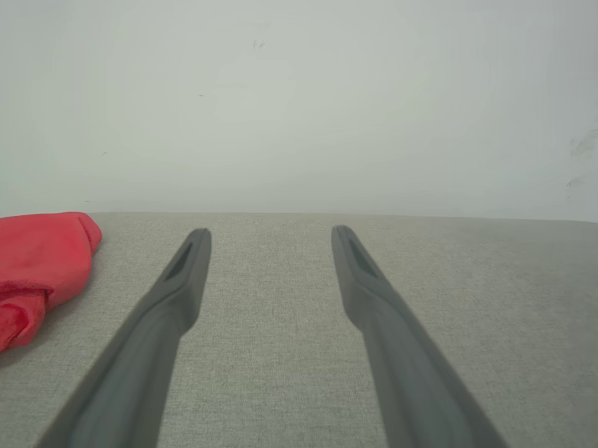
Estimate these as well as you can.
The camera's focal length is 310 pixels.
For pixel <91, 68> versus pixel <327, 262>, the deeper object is pixel <91, 68>.
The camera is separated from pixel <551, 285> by 35.8 cm.
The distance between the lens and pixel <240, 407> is 21.4 cm.
